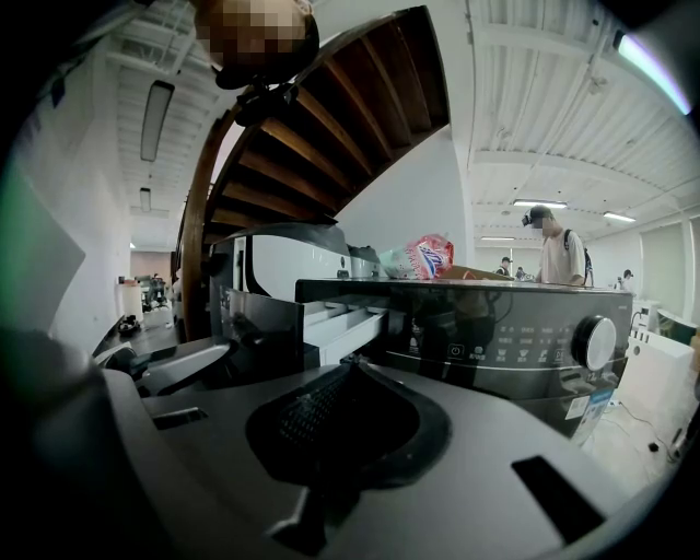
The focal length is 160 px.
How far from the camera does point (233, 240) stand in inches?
24.65

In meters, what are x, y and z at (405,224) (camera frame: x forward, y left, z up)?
(1.707, -0.542, 0.579)

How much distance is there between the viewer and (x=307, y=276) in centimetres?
59.7

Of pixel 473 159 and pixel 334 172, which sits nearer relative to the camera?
pixel 334 172

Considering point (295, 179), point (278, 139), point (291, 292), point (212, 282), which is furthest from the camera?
point (295, 179)

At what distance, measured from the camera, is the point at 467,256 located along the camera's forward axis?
1484 millimetres

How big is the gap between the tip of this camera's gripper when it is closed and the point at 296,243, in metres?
0.55

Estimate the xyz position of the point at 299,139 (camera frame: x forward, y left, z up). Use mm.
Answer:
(1065, 451, 1117)

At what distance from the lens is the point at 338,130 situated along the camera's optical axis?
1126mm

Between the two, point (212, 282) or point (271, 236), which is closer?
point (271, 236)

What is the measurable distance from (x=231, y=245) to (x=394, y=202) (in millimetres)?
1637

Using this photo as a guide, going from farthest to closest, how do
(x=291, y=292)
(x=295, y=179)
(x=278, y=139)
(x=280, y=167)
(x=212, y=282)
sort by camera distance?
(x=295, y=179) → (x=280, y=167) → (x=278, y=139) → (x=212, y=282) → (x=291, y=292)

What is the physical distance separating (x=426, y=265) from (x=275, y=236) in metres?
0.54

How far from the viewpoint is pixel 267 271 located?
57.6 centimetres

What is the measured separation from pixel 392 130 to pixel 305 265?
5.762 ft

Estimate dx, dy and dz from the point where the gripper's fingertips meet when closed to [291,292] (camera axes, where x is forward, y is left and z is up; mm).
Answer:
(464, 221, 1)

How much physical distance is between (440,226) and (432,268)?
52.09 inches

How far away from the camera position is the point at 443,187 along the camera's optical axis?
151.7 centimetres

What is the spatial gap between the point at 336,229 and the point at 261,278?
406 millimetres

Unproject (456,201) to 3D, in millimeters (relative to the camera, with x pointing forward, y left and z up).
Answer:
(1480, -1056, 797)

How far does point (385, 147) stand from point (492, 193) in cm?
295.1

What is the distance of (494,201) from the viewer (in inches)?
119.99

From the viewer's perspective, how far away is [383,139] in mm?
1404

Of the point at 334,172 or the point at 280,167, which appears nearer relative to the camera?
the point at 280,167

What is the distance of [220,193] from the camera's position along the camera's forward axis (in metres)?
1.02

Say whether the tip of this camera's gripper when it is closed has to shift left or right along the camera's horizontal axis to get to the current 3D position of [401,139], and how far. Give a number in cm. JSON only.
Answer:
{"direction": "right", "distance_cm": 52.3}
